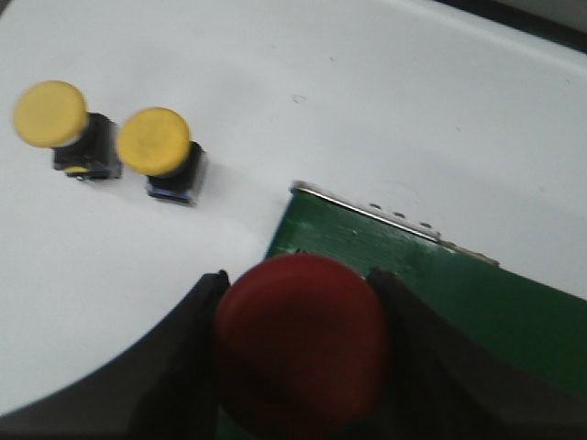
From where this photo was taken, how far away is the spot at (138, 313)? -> Approximately 0.283 meters.
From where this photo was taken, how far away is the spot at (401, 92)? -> Approximately 0.326 meters.
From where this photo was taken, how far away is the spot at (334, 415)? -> Approximately 0.091 meters.
